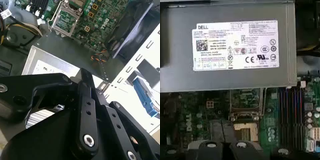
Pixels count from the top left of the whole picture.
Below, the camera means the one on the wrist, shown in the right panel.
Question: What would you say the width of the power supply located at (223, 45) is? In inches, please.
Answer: 3.0 inches

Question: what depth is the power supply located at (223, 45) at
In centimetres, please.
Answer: 22.2 centimetres

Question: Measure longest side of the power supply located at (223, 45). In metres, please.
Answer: 0.122 metres

